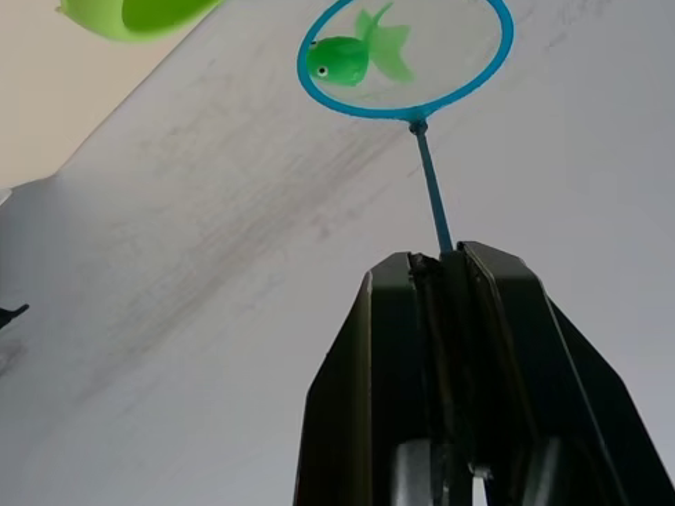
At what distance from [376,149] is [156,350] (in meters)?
0.389

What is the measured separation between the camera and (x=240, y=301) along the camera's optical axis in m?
0.655

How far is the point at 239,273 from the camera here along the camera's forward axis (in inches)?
25.66

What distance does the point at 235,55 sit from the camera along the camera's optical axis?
0.604 m

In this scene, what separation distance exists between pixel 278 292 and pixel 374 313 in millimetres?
571

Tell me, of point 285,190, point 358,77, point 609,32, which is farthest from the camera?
point 285,190

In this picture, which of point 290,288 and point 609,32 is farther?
point 290,288

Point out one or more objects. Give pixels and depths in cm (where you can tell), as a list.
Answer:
- net (405, 43)
- green toy fish (338, 55): 18.0 cm

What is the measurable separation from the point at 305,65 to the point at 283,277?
459 millimetres

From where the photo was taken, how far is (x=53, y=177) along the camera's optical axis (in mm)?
703

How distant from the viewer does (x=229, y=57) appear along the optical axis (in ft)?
1.988

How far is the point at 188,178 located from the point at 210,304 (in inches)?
6.05

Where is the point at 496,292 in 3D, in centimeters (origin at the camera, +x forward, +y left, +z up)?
(7.0, -2.1, -0.5)

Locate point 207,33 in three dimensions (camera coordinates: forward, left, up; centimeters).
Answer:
(60.4, 14.4, 24.4)

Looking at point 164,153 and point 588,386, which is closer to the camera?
point 588,386

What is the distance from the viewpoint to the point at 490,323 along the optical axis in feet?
0.224

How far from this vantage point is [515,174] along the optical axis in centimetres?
47.3

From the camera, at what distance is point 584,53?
0.449m
